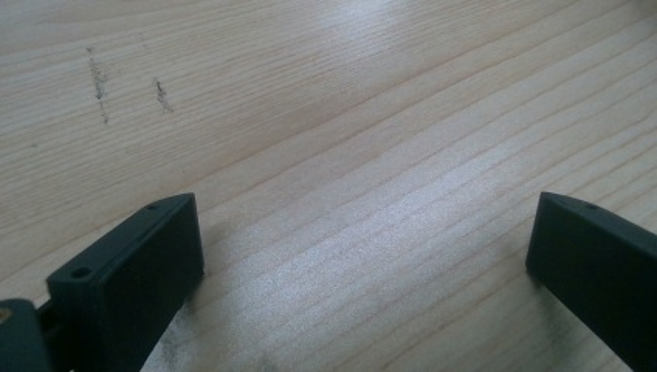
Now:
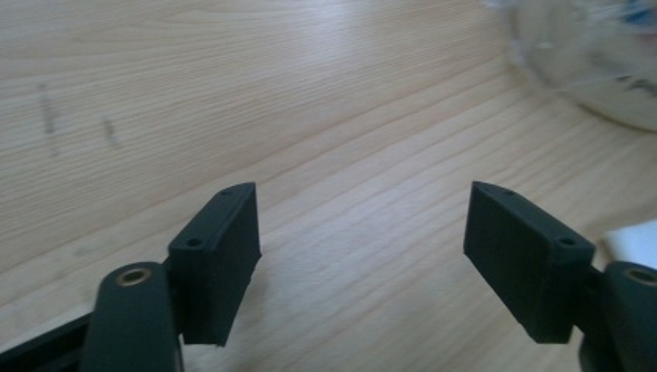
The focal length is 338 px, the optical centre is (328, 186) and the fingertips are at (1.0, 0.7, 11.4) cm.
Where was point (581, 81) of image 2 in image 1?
out of view
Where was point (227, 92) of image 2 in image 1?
[287, 44]
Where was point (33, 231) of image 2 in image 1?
[87, 204]
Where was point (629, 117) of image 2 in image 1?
out of view
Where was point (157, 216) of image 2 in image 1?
[217, 185]
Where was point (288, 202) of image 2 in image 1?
[371, 165]
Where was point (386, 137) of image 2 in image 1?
[481, 86]
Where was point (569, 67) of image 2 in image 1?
out of view
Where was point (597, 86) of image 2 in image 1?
out of view
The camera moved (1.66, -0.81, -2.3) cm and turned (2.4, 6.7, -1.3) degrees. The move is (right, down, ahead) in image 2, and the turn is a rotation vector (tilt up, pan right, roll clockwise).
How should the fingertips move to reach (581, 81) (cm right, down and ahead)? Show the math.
Same point in image 1: out of view, so can't triangulate
Estimated depth ≈ 16.3 cm
Right of the camera ≈ 12.4 cm
Down from the camera ≈ -5.1 cm
From the fingertips = (right, down, depth) - fingertips = (12.4, -5.1, 16.3) - (1.0, 0.7, 11.4) = (11.4, -5.8, 4.9) cm
Would closing now pinch that exact spot? no
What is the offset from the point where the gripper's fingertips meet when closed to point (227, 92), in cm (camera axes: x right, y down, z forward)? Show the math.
Same point in image 1: (287, 44)
Lens distortion: small
With the camera's turn undone = (287, 44) rotated by (-2.4, -6.7, 1.3) degrees = (250, 56)
Shift in y = 56 - 92 = -36 px
Pixels from centre = 56 - 186 = -130 px
Depth = (focal length · move down - pixels from centre · move ahead) / shift = (338 · (-0.81) - (-130) · (-2.3)) / (-36) = (-273.78 - 299) / (-36) = -572.78 / (-36) = 15.9 cm
Right of the camera = (x - centre x) · depth / focal length = (227 - 328) · 15.9 / 338 = -4.8 cm
Down from the camera = (y - centre y) · depth / focal length = (92 - 186) · 15.9 / 338 = -4.4 cm
From the fingertips = (right, down, depth) - fingertips = (-4.8, -4.4, 15.9) - (1.0, 0.7, 11.4) = (-5.8, -5.1, 4.5) cm
Would closing now pinch that exact spot? no
